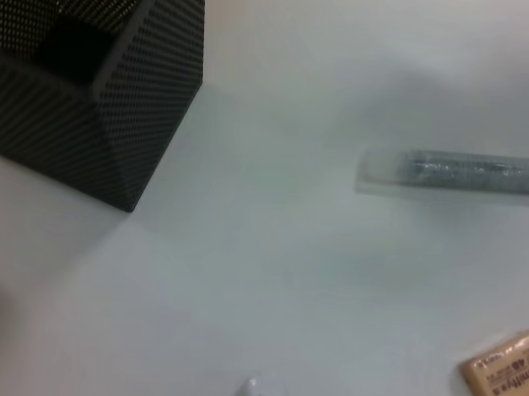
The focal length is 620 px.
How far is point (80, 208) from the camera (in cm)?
25.7
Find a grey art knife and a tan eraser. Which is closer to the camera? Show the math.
Grey art knife: at (478, 173), depth ≈ 26.4 cm
Tan eraser: at (512, 373), depth ≈ 23.8 cm
Comparison: 23.8 < 26.4
Answer: tan eraser
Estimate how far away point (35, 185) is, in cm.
25.9
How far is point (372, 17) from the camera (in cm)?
29.7
